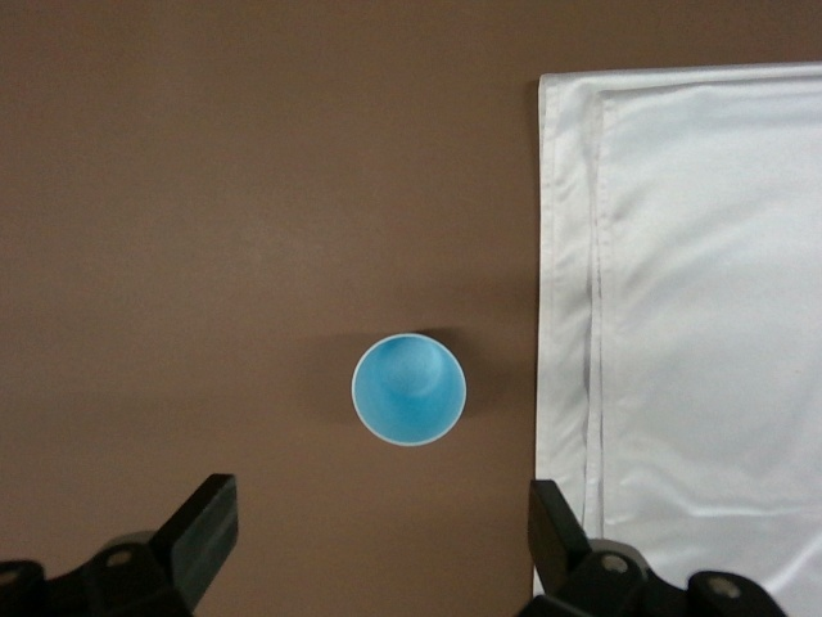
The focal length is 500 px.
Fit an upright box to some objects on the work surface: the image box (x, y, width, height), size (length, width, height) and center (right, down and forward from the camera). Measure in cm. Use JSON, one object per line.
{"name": "blue cup", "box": [352, 333, 114, 113], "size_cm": [8.1, 6.6, 6.9], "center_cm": [-0.2, 5.8, 38.1]}

